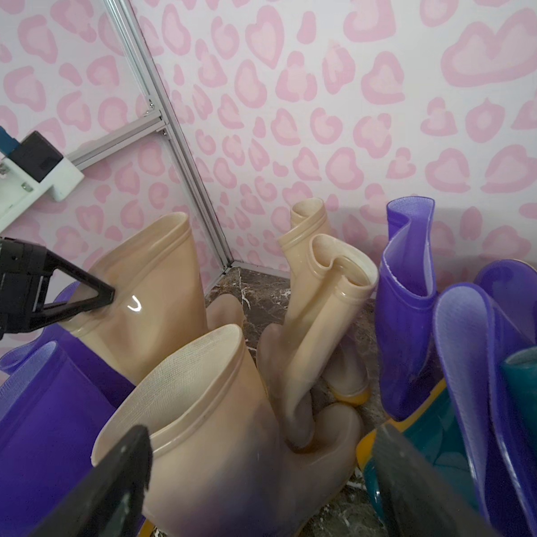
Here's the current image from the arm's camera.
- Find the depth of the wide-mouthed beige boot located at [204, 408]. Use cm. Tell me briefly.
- About 22.7 centimetres from the camera.
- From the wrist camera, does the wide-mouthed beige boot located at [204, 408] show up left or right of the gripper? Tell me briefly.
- Should be left.
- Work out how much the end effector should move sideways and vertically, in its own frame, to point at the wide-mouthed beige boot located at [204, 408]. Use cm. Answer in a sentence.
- Go 4.2 centimetres to the left and 10.1 centimetres down.
